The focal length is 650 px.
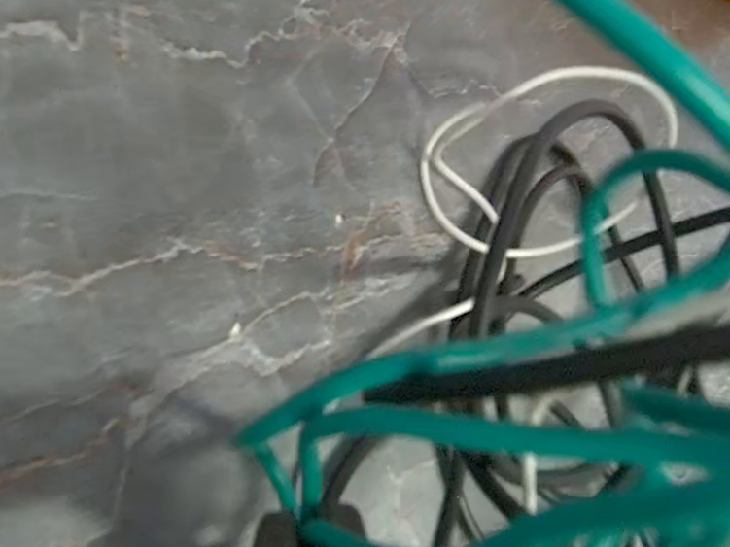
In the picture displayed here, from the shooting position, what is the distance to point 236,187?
0.423 ft

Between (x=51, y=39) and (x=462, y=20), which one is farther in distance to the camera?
(x=462, y=20)

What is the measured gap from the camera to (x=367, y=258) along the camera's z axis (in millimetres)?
149

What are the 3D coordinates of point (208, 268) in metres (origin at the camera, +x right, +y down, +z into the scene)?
(-0.030, -0.001, 0.123)

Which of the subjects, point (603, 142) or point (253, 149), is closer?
point (253, 149)

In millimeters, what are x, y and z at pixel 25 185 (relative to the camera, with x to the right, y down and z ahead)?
(-56, -14, 103)

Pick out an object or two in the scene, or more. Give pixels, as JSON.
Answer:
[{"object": "teal cable", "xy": [692, 78]}]

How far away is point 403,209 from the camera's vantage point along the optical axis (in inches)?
6.22

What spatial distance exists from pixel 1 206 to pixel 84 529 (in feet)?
0.16

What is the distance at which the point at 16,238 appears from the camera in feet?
0.33

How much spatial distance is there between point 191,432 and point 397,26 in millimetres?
104

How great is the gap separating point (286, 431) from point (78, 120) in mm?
66

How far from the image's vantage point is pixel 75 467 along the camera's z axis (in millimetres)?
105

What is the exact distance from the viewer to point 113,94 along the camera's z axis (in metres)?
0.11

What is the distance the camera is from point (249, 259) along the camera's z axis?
0.13m

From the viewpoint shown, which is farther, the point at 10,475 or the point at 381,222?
the point at 381,222

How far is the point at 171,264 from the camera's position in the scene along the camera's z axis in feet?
0.39

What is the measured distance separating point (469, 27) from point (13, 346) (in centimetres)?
14.0
